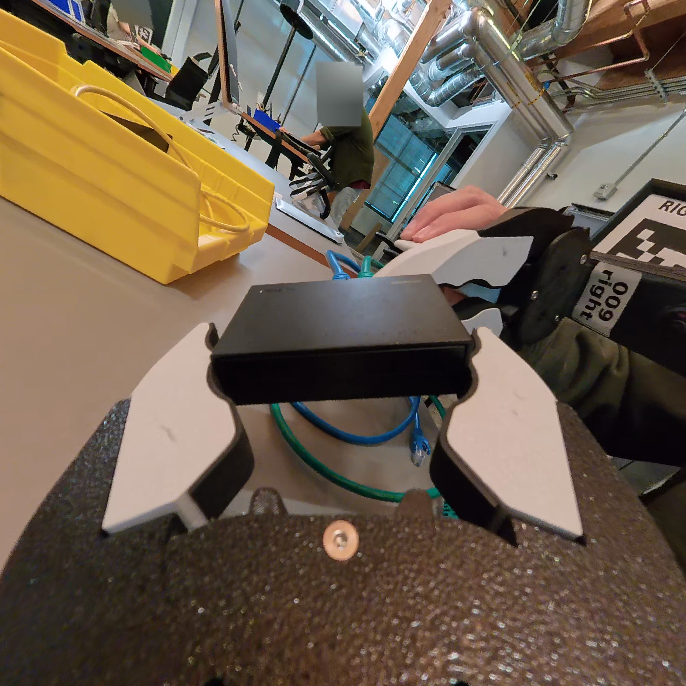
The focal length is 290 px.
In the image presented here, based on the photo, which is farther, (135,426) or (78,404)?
(78,404)

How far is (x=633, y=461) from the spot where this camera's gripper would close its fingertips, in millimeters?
401

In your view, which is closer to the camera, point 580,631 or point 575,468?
point 580,631

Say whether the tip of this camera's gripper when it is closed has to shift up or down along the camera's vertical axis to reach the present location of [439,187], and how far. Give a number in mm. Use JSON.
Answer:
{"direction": "up", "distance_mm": 964}

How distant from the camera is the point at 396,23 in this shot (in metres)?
3.691

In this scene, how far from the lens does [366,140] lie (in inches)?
105.28

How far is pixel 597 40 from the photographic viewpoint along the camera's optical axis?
8.212 ft

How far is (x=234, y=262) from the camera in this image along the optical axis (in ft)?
1.256

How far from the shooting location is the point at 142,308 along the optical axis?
22.1 centimetres

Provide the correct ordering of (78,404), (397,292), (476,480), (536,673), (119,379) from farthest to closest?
(119,379), (78,404), (397,292), (476,480), (536,673)

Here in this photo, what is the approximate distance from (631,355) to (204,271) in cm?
47.6

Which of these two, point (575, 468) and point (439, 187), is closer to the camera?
point (575, 468)

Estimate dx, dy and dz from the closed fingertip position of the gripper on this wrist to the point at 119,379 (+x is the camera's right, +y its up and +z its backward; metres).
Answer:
(-0.130, -0.032, -0.025)

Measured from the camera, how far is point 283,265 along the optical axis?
47.9 cm

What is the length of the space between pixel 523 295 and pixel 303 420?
0.573 ft

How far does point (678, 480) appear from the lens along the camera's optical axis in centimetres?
27.1

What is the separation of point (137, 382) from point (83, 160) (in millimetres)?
172

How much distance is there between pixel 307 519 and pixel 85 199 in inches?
11.59

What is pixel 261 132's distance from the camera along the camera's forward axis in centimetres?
232.2

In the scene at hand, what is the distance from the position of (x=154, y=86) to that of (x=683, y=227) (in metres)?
4.650

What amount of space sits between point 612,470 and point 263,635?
0.076 m

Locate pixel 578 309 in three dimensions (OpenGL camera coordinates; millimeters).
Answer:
(160, 22, -195)

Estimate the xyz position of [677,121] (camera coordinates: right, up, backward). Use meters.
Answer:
(2.791, 1.847, -2.398)

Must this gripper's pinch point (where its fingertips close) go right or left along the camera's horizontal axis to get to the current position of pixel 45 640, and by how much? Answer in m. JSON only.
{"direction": "left", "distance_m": 0.042}

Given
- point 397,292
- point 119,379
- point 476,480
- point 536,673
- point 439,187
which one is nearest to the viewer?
point 536,673

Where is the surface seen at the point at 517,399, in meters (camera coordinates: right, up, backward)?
(0.050, -0.016, -0.083)

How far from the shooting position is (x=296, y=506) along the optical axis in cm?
16.7
